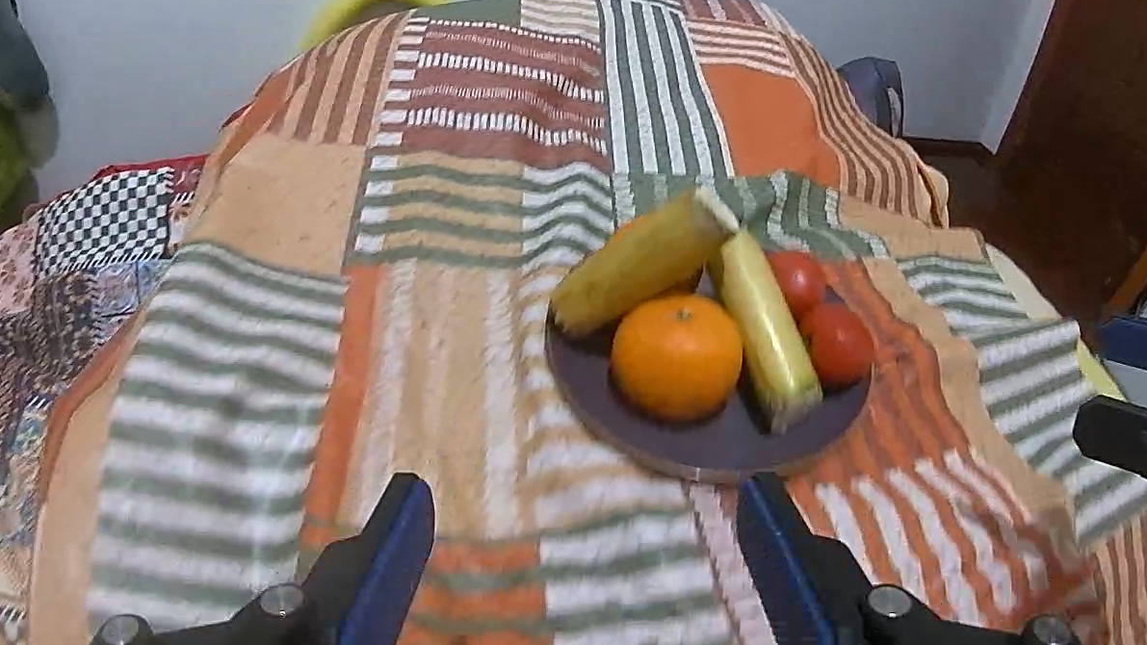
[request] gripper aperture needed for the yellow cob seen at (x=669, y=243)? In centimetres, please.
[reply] I'd put it at 3.8 cm.
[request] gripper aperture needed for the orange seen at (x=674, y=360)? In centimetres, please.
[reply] I'd put it at 6.7 cm.
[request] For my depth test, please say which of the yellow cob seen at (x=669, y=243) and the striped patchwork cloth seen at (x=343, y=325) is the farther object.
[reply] That would be the striped patchwork cloth.
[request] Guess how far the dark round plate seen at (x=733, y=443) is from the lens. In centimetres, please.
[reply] I'd say 29.9 cm.
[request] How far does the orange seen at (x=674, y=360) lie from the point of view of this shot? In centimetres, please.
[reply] Estimated at 28.5 cm.
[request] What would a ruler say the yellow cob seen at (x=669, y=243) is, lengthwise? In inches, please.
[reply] Maybe 4.2 in.
